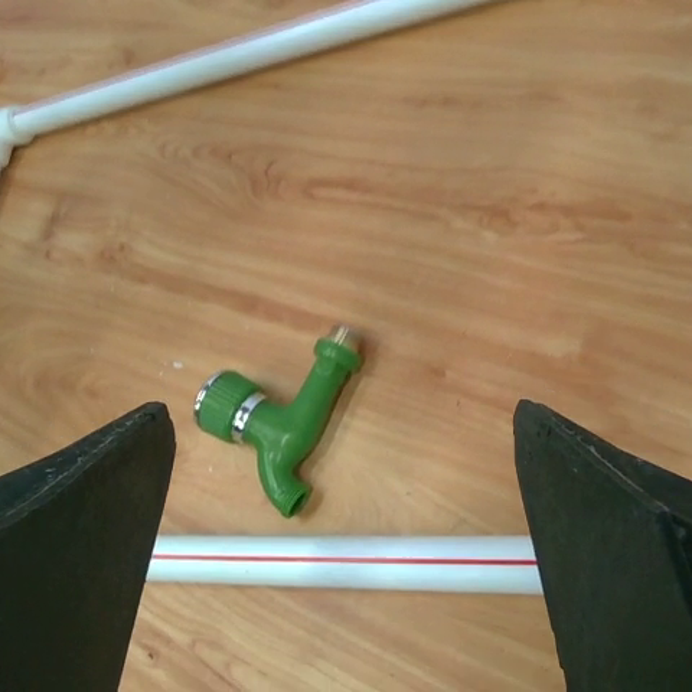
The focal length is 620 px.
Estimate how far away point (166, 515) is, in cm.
36.8
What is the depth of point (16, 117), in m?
0.55
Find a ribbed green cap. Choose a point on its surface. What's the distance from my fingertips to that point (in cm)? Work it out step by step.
Where the fingertips would meet: at (320, 417), depth ≈ 14.9 cm
Ribbed green cap: at (227, 389), depth ≈ 34.4 cm
Ahead = object depth − fingertip depth = 34.4 − 14.9 = 19.5 cm
Right of the fingertips ≈ -6.0 cm
Down from the fingertips ≈ 0.8 cm
Straight-line distance = √(ahead² + right² + down²) = √(19.5² + (-6.0)² + 0.8²) = 20.4 cm
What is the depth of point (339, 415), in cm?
35.2
